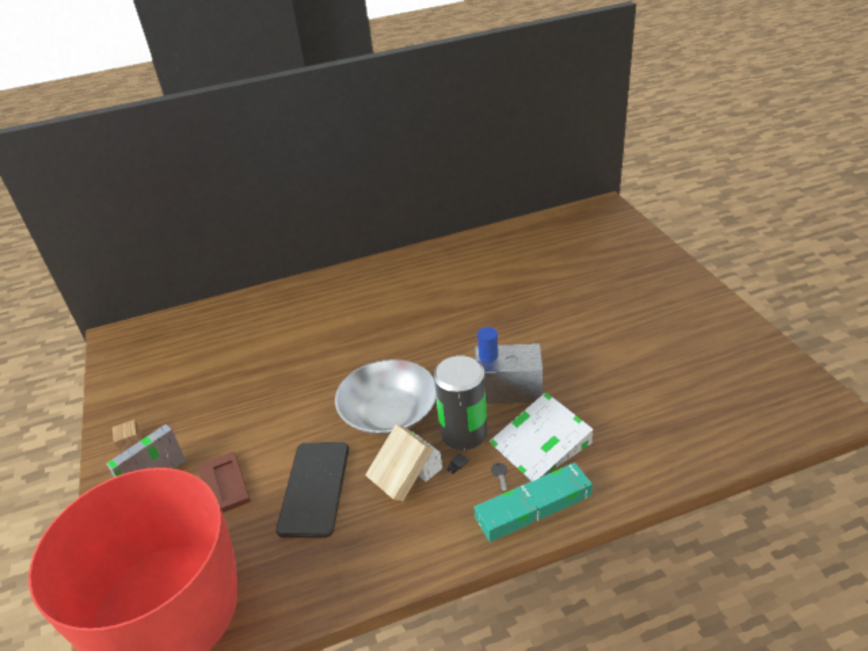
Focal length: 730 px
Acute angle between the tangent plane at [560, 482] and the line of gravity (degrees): 90
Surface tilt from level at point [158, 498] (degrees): 86
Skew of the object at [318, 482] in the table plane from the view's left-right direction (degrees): 87
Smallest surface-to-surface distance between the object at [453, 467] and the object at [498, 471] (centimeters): 3
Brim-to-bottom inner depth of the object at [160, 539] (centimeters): 13
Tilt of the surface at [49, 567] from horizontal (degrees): 87
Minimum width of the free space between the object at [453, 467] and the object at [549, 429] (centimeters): 4
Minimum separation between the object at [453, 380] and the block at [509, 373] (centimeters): 3
